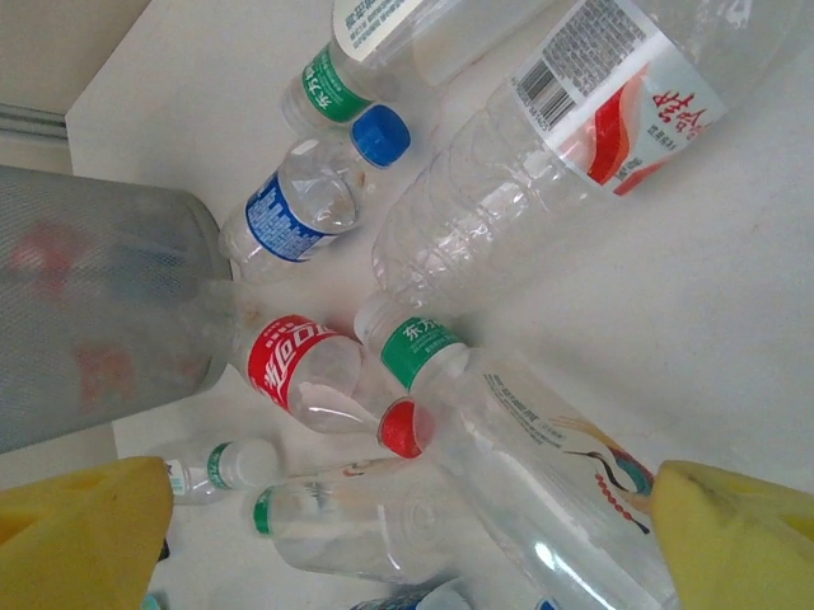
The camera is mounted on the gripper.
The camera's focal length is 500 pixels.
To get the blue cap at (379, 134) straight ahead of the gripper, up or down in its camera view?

up

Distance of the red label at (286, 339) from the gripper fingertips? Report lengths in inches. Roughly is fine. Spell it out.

nine inches

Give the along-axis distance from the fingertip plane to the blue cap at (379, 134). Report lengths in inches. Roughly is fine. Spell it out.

eight inches

